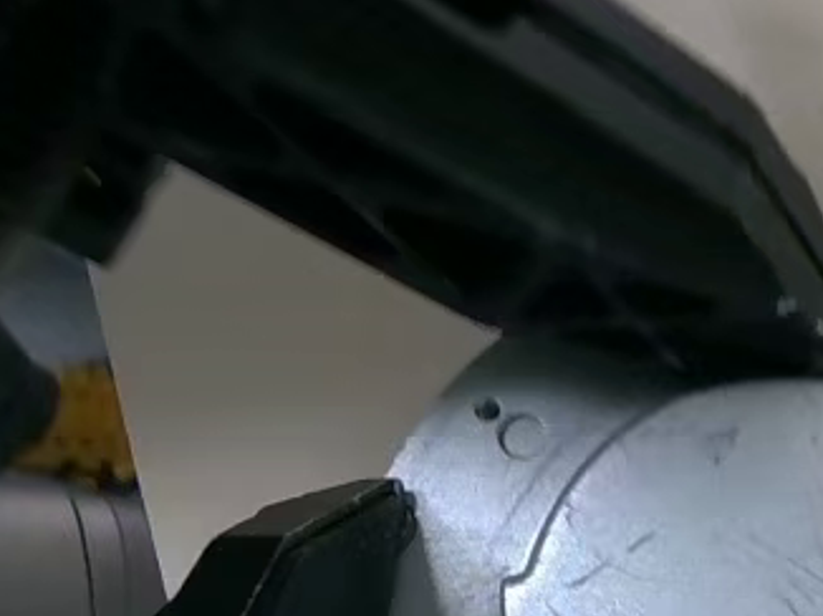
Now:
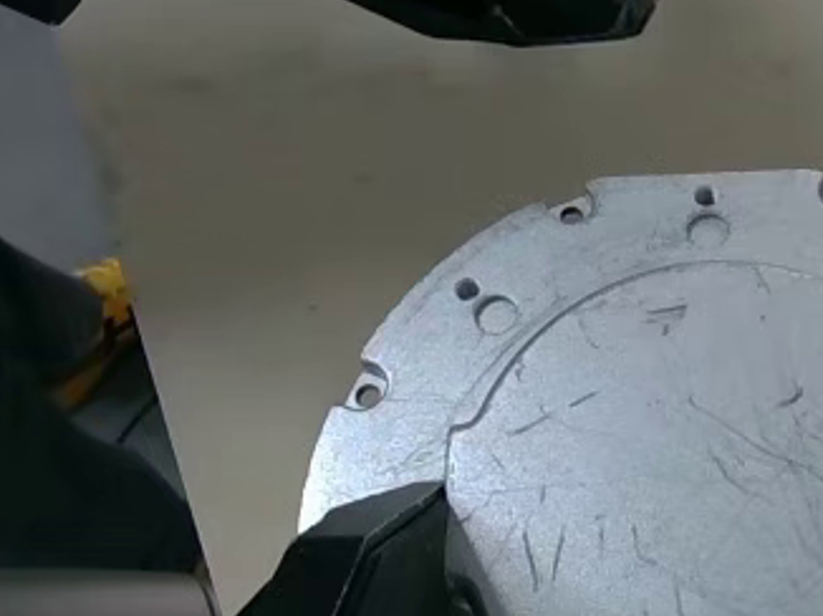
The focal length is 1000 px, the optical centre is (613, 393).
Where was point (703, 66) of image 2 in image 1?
hidden
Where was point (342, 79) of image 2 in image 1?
hidden
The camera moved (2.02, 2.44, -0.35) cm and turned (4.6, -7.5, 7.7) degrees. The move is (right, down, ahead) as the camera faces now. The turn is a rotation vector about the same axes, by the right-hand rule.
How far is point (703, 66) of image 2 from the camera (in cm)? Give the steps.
In image 1: hidden, so can't triangulate
Estimated depth ≈ 16.8 cm
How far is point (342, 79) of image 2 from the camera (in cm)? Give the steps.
In image 1: hidden, so can't triangulate
Estimated depth ≈ 16.8 cm
